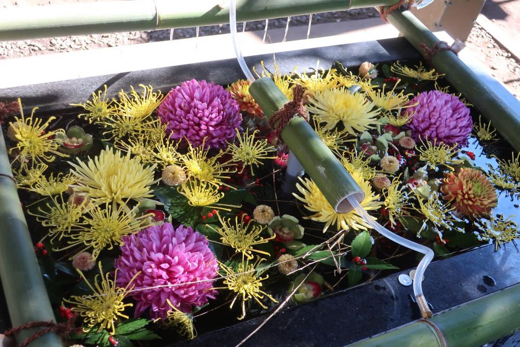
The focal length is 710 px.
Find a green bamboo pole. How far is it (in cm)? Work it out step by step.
Location: (309, 150)
Endpoints: (256, 80), (352, 209)
Size in pixels = sqrt((352 - 256)^2 + (209 - 80)^2) = 161 px
Physical size: about 21.7 cm
Distance from the camera = focal length * physical size / size in pixels = 710 * 21.7 / 161 = 95.7 cm
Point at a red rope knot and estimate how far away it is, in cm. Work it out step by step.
Location: (290, 110)
Endpoints: (274, 128), (304, 89)
Size in pixels = sqrt((304 - 274)^2 + (128 - 89)^2) = 49 px
Physical size: about 7.0 cm
Distance from the camera = focal length * physical size / size in pixels = 710 * 7.0 / 49 = 101.4 cm
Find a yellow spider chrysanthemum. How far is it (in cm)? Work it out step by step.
Location: (103, 229)
Endpoints: (55, 249), (146, 214)
Size in pixels = sqrt((146 - 55)^2 + (249 - 214)^2) = 97 px
Physical size: about 12.8 cm
Distance from the camera = focal length * physical size / size in pixels = 710 * 12.8 / 97 = 93.7 cm
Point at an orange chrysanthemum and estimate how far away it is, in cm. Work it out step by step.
Location: (469, 192)
Endpoints: (445, 177), (493, 207)
Size in pixels = sqrt((493 - 445)^2 + (207 - 177)^2) = 57 px
Physical size: about 8.4 cm
Distance from the camera = focal length * physical size / size in pixels = 710 * 8.4 / 57 = 104.6 cm
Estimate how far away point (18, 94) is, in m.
1.10
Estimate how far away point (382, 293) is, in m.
0.94
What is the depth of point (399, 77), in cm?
129.6
